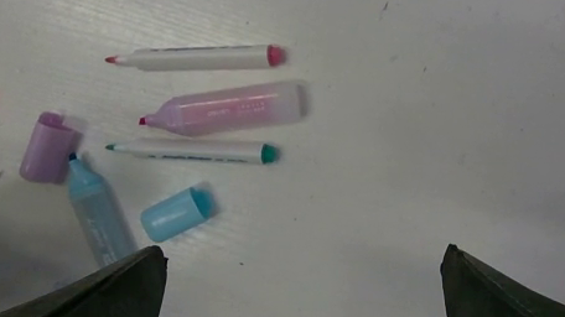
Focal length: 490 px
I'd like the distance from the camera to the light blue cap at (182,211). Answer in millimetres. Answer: Approximately 310mm.
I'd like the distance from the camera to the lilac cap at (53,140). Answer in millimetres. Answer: Approximately 311mm.
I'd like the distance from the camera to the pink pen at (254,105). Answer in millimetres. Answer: Approximately 300mm.
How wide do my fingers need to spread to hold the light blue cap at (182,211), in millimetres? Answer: Approximately 24mm.
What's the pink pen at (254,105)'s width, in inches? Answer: Approximately 1.0in.
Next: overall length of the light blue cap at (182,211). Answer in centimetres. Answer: Approximately 4.7cm.
